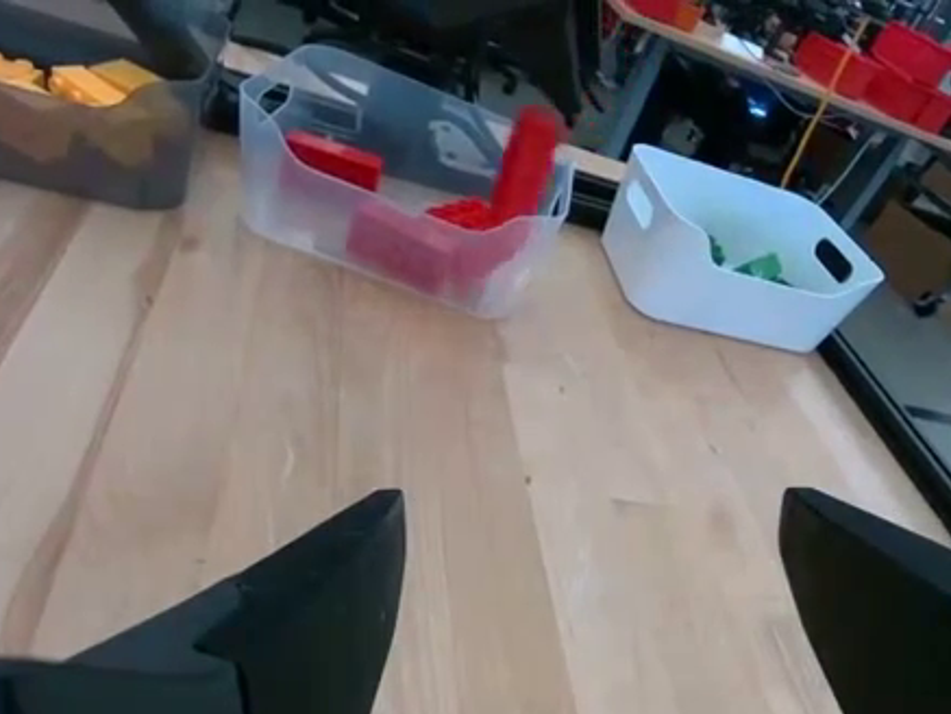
Input: How far above or below the gripper's pointing line is the red block at (527, 162) in the wrist camera image?
Output: Up by 3.9 cm
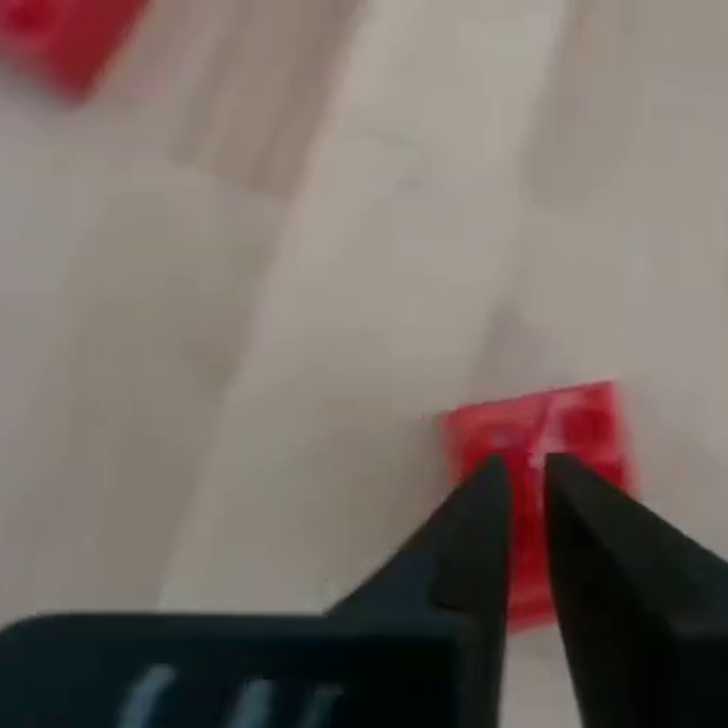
Input: How far above or below the gripper's pointing line is the red block at (567, 421) in the wrist camera image?
Output: Up by 0.6 cm
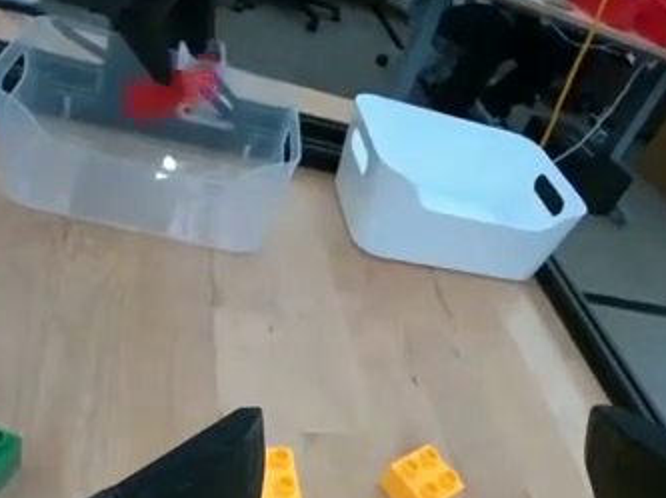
Input: How far above or below the gripper's pointing line is the yellow single-stud block at (423, 485) in the wrist camera image?
Output: Down by 13.4 cm
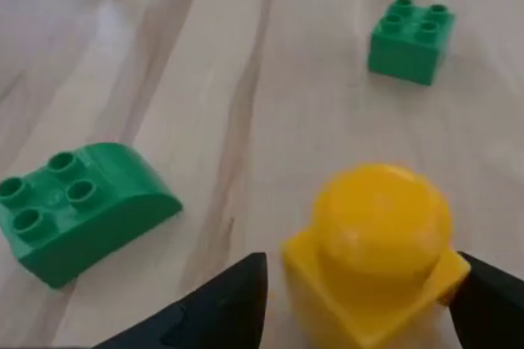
Input: How far above or below the gripper's pointing line is the yellow single-stud block at (372, 264) in the wrist camera image?
Output: Up by 2.1 cm
